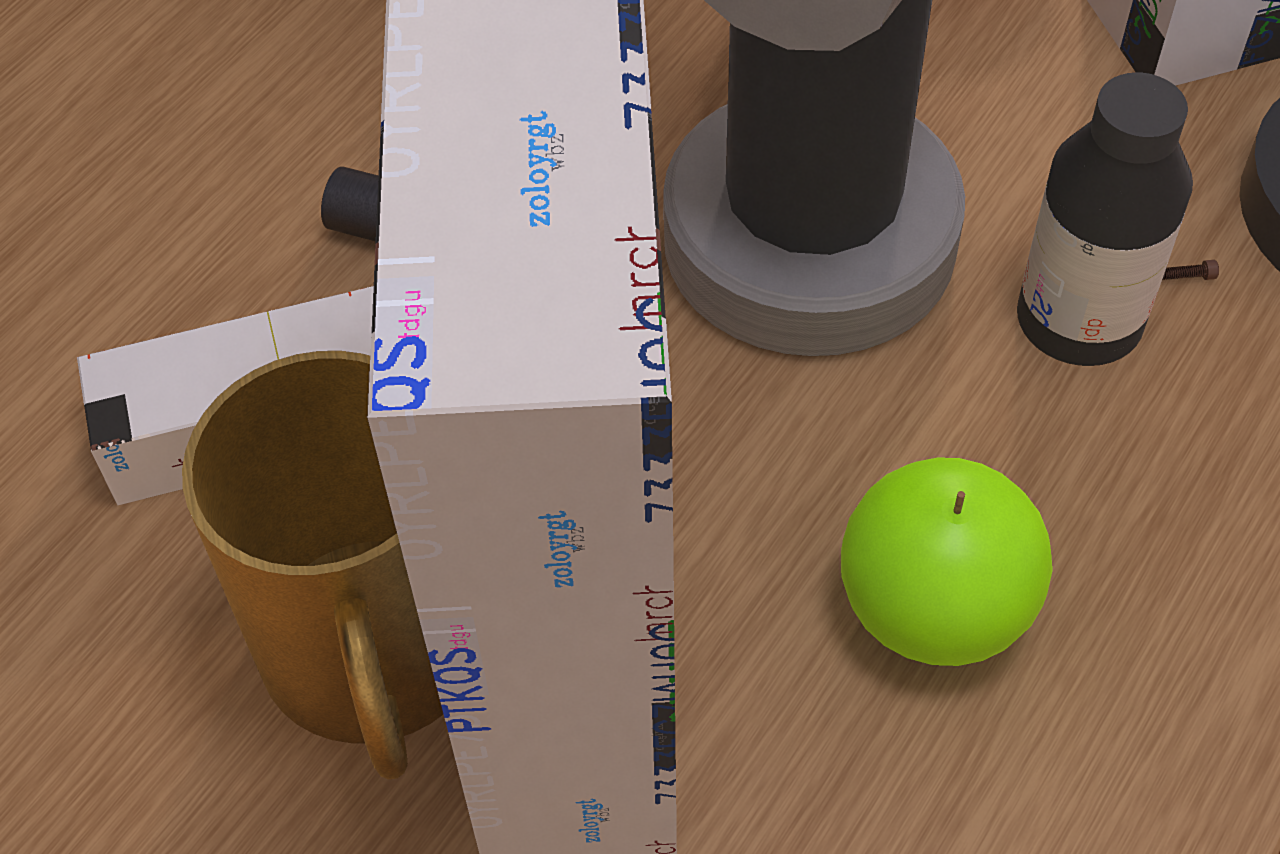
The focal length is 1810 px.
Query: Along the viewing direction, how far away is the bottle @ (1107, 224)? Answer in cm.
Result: Approximately 62.7 cm.
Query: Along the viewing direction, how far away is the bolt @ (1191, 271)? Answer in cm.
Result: Approximately 71.1 cm.
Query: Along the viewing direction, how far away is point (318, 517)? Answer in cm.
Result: Approximately 62.9 cm.
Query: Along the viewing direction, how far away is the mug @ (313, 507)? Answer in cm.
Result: Approximately 62.3 cm.
